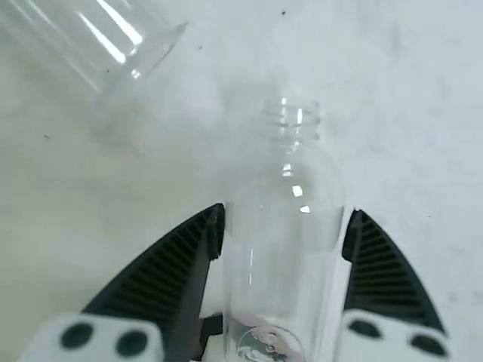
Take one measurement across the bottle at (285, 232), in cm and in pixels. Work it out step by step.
Physical span ≈ 4.8 cm
Edges: (231, 224), (336, 241)
Span in pixels = √((336 − 231)² + (241 − 224)²) = 106 px
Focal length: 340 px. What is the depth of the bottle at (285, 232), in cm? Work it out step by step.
Depth = focal length × physical span ÷ span in pixels = 340 × 4.8 ÷ 106 = 15.4 cm
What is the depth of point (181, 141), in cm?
14.3
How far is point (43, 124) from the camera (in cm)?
14.0
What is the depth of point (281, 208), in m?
0.148
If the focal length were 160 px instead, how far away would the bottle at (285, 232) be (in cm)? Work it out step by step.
Depth = focal length × physical span ÷ span in pixels = 160 × 4.8 ÷ 106 = 7.2 cm
